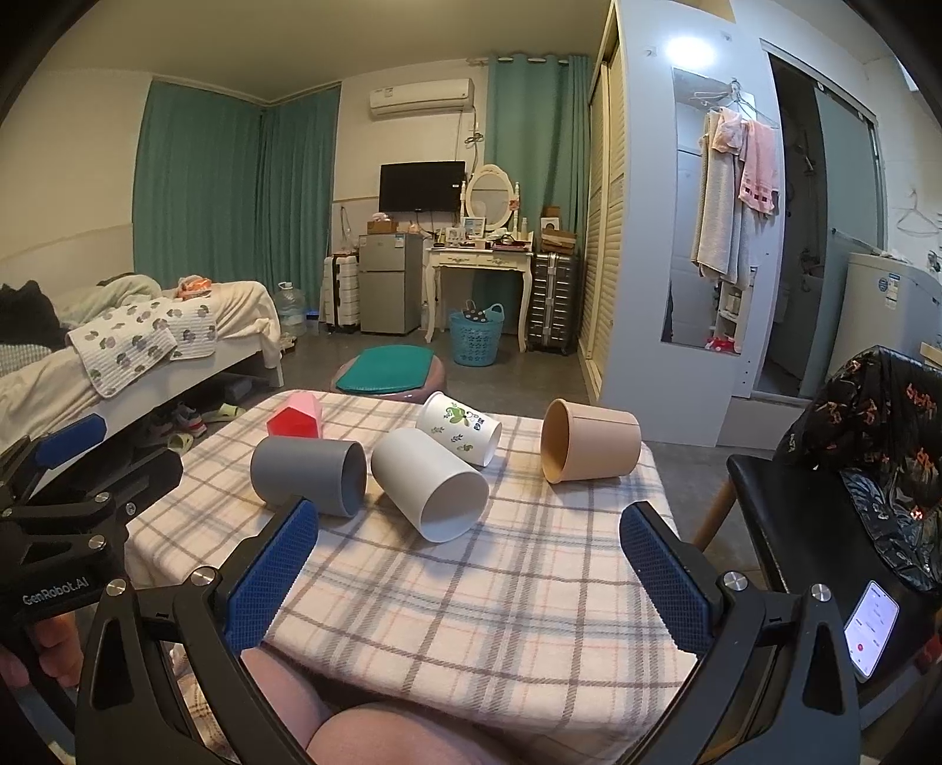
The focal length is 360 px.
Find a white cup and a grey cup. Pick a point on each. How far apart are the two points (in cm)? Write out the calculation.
White cup: at (453, 500), depth ≈ 31.1 cm
Grey cup: at (325, 471), depth ≈ 28.3 cm
Offset in the image plane ≈ 11.0 cm
Depth offset = 31.1 - 28.3 = 2.8 cm
Total distance = √(offset in the image plane² + depth offset²) = √(11.0² + 2.8²) = 11.4 cm
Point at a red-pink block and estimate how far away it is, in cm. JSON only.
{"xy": [299, 418], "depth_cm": 37.7}
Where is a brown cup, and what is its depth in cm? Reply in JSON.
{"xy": [583, 442], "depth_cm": 33.4}
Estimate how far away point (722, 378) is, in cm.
126.4
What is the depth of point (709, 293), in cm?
118.0
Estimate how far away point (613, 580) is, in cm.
25.0
